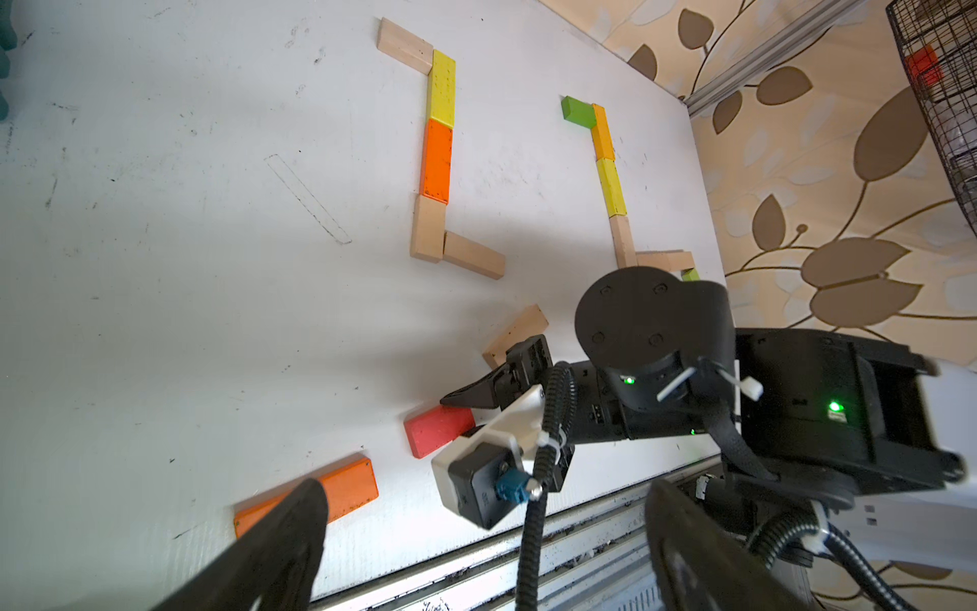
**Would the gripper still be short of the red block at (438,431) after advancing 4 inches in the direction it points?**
yes

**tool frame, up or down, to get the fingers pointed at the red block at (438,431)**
down

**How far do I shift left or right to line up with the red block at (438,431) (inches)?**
left by 1.6 inches

